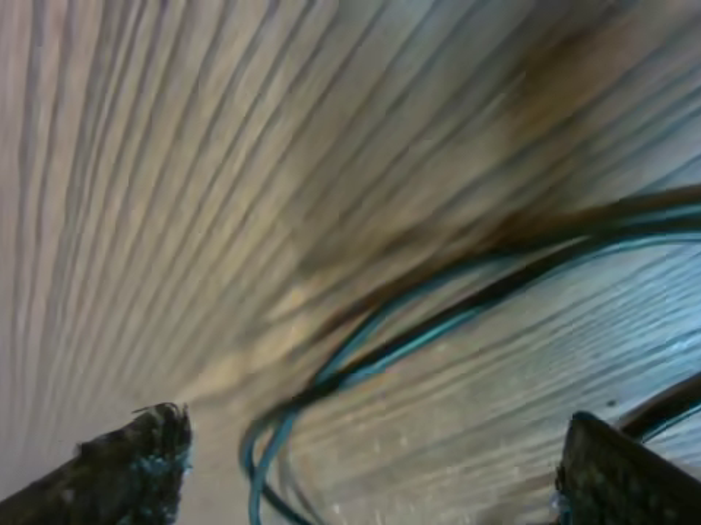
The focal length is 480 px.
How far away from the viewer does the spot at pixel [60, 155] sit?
0.165 m
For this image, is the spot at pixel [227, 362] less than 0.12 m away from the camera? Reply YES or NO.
NO
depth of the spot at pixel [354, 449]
0.183 m
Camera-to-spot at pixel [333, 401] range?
0.174 m
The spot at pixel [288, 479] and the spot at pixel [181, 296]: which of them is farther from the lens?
The spot at pixel [288, 479]
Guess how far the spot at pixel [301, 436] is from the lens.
0.192 m
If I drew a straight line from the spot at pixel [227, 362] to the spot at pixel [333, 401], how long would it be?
0.045 m
